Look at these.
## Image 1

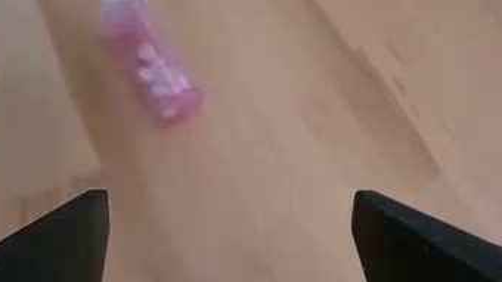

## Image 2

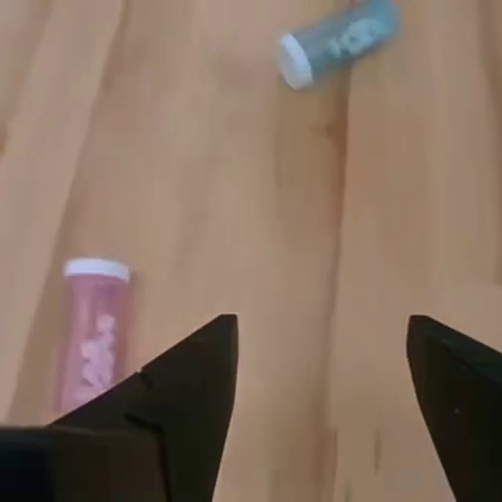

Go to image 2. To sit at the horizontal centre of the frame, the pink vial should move right.
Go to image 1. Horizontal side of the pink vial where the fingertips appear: right
